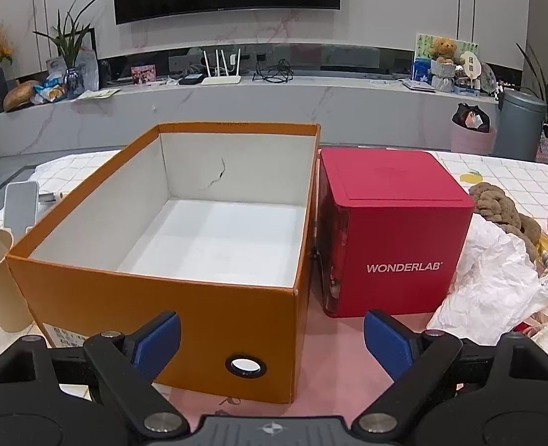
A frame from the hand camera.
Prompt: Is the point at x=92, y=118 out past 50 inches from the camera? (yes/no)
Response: Yes

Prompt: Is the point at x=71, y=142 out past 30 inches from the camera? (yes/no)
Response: Yes

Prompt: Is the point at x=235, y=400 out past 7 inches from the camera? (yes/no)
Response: Yes

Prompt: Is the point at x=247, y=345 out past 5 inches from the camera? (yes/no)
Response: Yes

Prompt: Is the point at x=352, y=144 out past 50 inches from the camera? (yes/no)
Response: Yes

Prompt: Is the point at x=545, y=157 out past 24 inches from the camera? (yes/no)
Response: Yes

